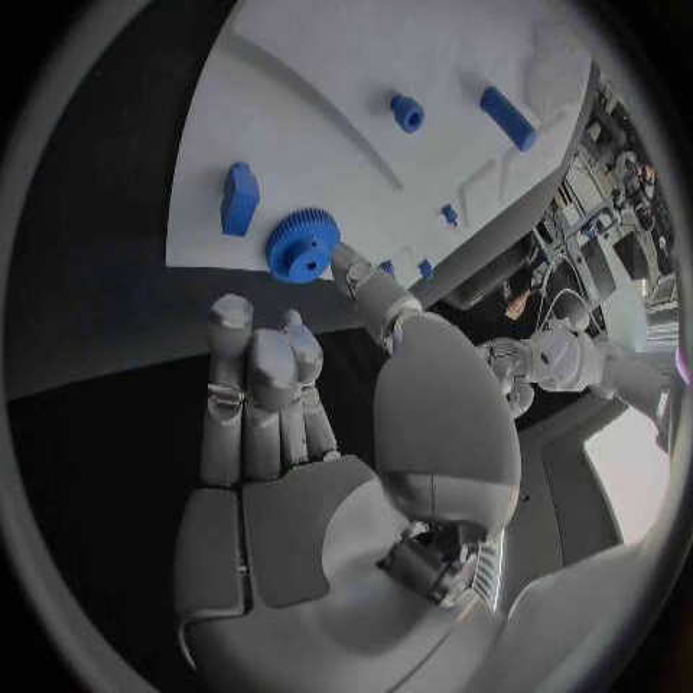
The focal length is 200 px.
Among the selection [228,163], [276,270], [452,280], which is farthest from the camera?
[452,280]

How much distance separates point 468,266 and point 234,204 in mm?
625

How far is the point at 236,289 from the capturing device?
16.5 centimetres

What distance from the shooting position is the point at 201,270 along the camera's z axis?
124 millimetres

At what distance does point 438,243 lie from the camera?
0.26 m

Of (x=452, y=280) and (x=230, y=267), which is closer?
(x=230, y=267)

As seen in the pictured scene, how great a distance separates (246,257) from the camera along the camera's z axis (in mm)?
138

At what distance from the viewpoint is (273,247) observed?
4.92 inches

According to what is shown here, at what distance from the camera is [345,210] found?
142mm

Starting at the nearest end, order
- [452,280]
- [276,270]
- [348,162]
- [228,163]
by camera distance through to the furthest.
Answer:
[228,163] → [348,162] → [276,270] → [452,280]

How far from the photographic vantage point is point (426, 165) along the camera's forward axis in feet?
0.40

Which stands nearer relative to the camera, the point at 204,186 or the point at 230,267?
the point at 204,186

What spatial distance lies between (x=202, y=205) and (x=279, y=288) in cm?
11.6

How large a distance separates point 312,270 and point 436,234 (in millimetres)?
191

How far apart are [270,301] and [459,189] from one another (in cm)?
23.5

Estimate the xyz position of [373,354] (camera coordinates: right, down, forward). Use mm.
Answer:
(198, 45, 1212)

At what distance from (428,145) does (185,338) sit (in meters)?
0.28

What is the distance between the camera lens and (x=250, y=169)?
0.276 ft

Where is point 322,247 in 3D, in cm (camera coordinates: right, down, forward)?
(-1.4, -5.7, 13.5)

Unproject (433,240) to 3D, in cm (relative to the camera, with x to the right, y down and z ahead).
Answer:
(13.3, -12.1, 24.6)

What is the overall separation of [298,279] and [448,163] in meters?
0.15

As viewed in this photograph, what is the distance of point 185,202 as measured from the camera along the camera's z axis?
0.252 feet

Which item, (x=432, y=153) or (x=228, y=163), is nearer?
(x=228, y=163)
